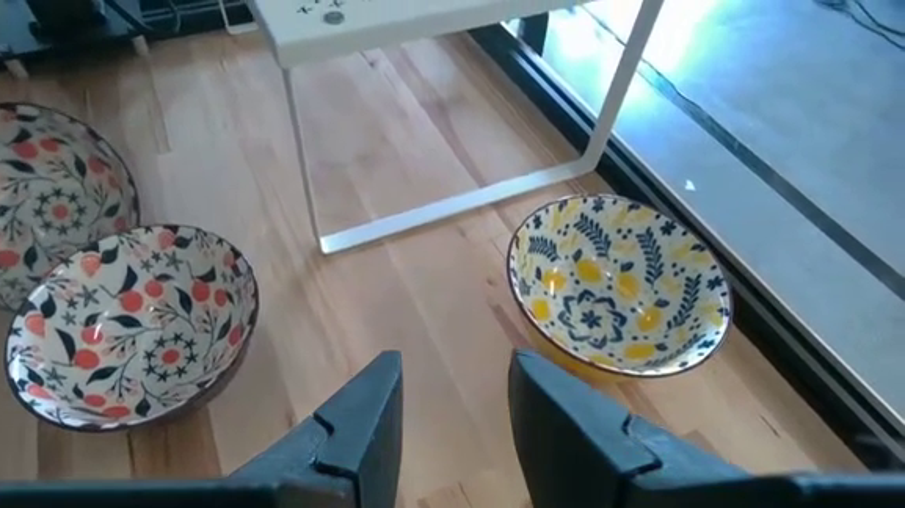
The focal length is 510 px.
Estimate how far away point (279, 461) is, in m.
0.061
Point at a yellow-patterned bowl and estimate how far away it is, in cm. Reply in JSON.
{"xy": [620, 292], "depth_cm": 31.9}
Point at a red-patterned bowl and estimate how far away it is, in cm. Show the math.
Position in the image: (137, 320)
Opposite edges: (100, 241), (162, 415)
Span in the image = √((162 - 100)² + (415 - 241)²) = 185 px
Real span ≈ 10.4 cm
Distance = focal length · real span / span in the image = 510 · 10.4 / 185 = 28.7 cm
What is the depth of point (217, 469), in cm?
26.5
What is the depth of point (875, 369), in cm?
124.3
